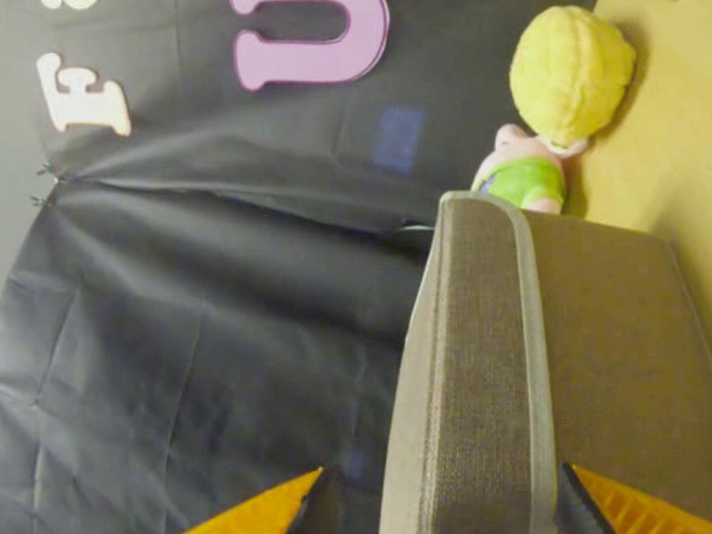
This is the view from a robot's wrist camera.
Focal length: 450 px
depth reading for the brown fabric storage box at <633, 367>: 19.6 cm
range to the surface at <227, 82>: 85.1 cm
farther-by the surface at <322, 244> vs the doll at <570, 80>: 63.4 cm
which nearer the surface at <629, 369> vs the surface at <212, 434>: the surface at <629, 369>
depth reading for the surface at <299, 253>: 98.9 cm
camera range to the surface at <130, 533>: 72.6 cm
